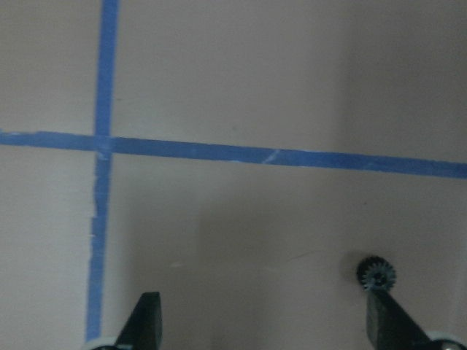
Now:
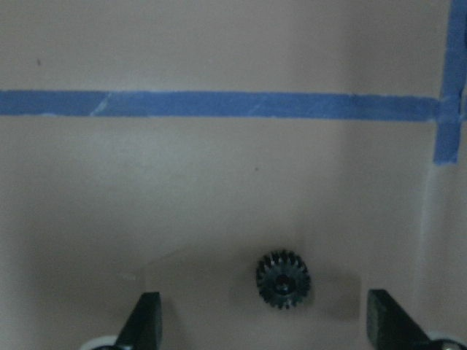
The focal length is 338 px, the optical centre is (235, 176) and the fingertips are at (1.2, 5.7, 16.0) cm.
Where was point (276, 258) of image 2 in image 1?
[374, 262]
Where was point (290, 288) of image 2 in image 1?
[382, 281]
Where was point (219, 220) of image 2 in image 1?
[337, 235]
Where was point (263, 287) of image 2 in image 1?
[366, 280]
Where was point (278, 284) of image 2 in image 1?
[375, 278]
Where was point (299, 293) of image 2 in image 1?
[388, 285]
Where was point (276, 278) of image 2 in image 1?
[375, 274]
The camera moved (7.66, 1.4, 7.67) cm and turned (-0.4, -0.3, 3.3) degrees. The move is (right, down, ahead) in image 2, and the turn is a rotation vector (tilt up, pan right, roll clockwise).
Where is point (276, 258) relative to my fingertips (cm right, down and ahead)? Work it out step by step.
Match in image 1: (374, 262)
Lens distortion: small
With the camera's turn undone = (374, 262) rotated by (0.4, 0.3, -3.3) degrees = (380, 251)
Disparity in x = 380 - 276 = 104 px
Pixels from centre = 380 - 235 = 145 px
Depth = (focal length * move right - pixels from centre * move ahead) / disparity = (338 * 7.66 - 145 * 7.67) / 104 = (2589.08 - 1112.15) / 104 = 1476.93 / 104 = 14.2 cm
Right of the camera = (x - centre x) * depth / focal length = (276 - 235) * 14.2 / 338 = 1.7 cm
Down from the camera = (y - centre y) * depth / focal length = (258 - 176) * 14.2 / 338 = 3.4 cm
From the fingertips = (right, down, depth) - fingertips = (1.7, 3.4, 14.2) - (1.2, 5.7, 16.0) = (0.5, -2.3, -1.8) cm
If I closed now, would that point be between the fingertips? no
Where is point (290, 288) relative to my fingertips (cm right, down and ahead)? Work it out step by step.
Match in image 1: (382, 281)
Lens distortion: small
With the camera's turn undone = (382, 281) rotated by (0.4, 0.3, -3.3) degrees = (390, 270)
Disparity in x = 390 - 290 = 100 px
Pixels from centre = 390 - 235 = 155 px
Depth = (focal length * move right - pixels from centre * move ahead) / disparity = (338 * 7.66 - 155 * 7.67) / 100 = (2589.08 - 1188.85) / 100 = 1400.23 / 100 = 14.0 cm
Right of the camera = (x - centre x) * depth / focal length = (290 - 235) * 14.0 / 338 = 2.3 cm
Down from the camera = (y - centre y) * depth / focal length = (288 - 176) * 14.0 / 338 = 4.6 cm
From the fingertips = (right, down, depth) - fingertips = (2.3, 4.6, 14.0) - (1.2, 5.7, 16.0) = (1.1, -1.1, -2.0) cm
If I closed now, would that point be between the fingertips? maybe
